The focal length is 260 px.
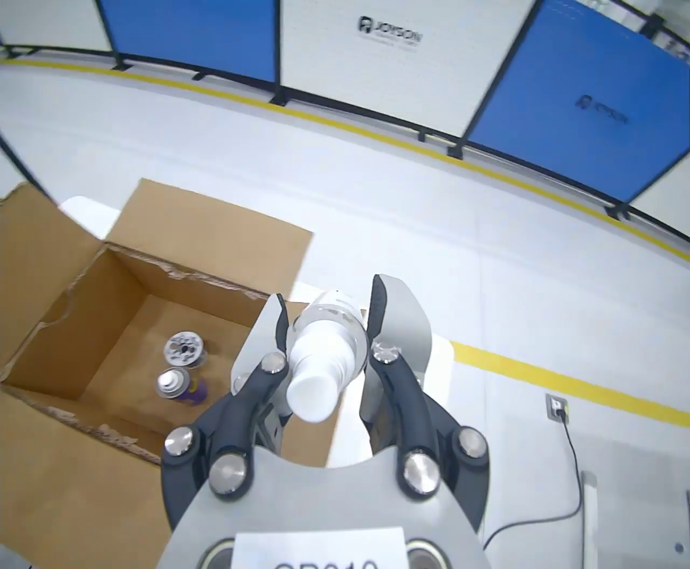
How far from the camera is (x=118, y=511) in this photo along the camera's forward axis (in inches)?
9.16

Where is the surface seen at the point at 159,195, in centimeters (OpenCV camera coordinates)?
(-28.4, -14.9, 40.4)

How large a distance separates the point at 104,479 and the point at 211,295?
253mm

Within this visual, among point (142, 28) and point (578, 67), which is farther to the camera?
point (142, 28)

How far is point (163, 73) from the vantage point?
2.06 meters

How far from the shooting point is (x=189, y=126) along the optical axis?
5.783 ft

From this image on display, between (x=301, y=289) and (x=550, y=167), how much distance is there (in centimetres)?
231.9

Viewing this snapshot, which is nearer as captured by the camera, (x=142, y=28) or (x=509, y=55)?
(x=509, y=55)

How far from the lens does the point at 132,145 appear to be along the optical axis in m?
1.60

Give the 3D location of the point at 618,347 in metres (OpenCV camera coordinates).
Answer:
(1.570, 0.319, 1.338)

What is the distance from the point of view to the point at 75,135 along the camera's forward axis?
1.57 metres

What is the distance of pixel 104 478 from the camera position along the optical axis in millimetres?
246

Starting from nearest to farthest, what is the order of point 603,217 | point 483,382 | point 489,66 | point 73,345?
point 73,345 → point 483,382 → point 489,66 → point 603,217

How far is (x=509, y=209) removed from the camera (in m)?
1.76

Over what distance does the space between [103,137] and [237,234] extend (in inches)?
81.60

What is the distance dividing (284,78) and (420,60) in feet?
3.47

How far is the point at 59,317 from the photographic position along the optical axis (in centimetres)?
34.6

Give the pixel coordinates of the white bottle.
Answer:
(323,349)
